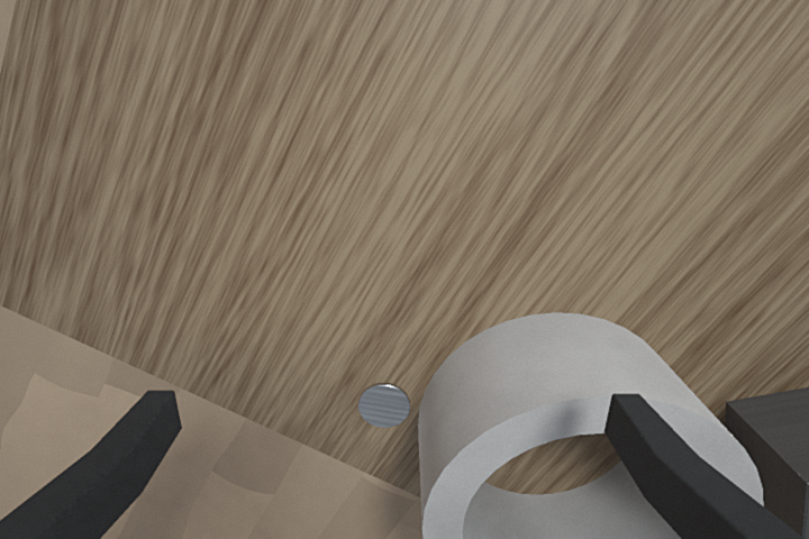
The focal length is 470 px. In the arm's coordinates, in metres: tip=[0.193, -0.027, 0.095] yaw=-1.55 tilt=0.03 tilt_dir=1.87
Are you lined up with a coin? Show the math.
Coin: at (384, 404)
Spot straight below the gripper: (396, 292)
Error right in the picture ~ -0.004 m
Error up in the picture ~ -0.048 m
Picture right, in the arm's axes = (cos(yaw), sin(yaw)) = (cos(-1.55), sin(-1.55)) = (0.021, -1.000)
Picture up, in the arm's axes = (-sin(yaw), cos(yaw)) = (1.000, 0.021)
Move = error right * picture right + error up * picture up = -0.004 * (0.021, -1.000) + (-0.048) * (1.000, 0.021) = (-0.048, 0.003) m
Target = tip + move = (0.193, -0.027) + (-0.048, 0.003) = (0.145, -0.024) m
Length of the move = sqrt((-0.048)**2 + 0.003**2) = 0.048 m
Lined up (within 0.02 m)? 0.048 >= 0.02, so no
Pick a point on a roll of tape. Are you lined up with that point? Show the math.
Roll of tape: at (542, 402)
Spot straight below the gripper: (396, 292)
Error right in the picture ~ 0.041 m
Error up in the picture ~ -0.011 m
Picture right, in the arm's axes = (cos(yaw), sin(yaw)) = (cos(-1.55), sin(-1.55)) = (0.021, -1.000)
Picture up, in the arm's axes = (-sin(yaw), cos(yaw)) = (1.000, 0.021)
Move = error right * picture right + error up * picture up = 0.041 * (0.021, -1.000) + (-0.011) * (1.000, 0.021) = (-0.010, -0.041) m
Target = tip + move = (0.193, -0.027) + (-0.010, -0.041) = (0.183, -0.068) m
Length of the move = sqrt((-0.010)**2 + (-0.041)**2) = 0.042 m
Lined up (within 0.02 m)? 0.042 >= 0.02, so no
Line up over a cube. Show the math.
Cube: at (806, 456)
Spot straight below the gripper: (396, 292)
Error right in the picture ~ 0.133 m
Error up in the picture ~ -0.043 m
Picture right, in the arm's axes = (cos(yaw), sin(yaw)) = (cos(-1.55), sin(-1.55)) = (0.021, -1.000)
Picture up, in the arm's axes = (-sin(yaw), cos(yaw)) = (1.000, 0.021)
Move = error right * picture right + error up * picture up = 0.133 * (0.021, -1.000) + (-0.043) * (1.000, 0.021) = (-0.040, -0.134) m
Target = tip + move = (0.193, -0.027) + (-0.040, -0.134) = (0.153, -0.161) m
Length of the move = sqrt((-0.040)**2 + (-0.134)**2) = 0.140 m
Lined up to begin with (within 0.02 m)? 0.140 >= 0.02, so no
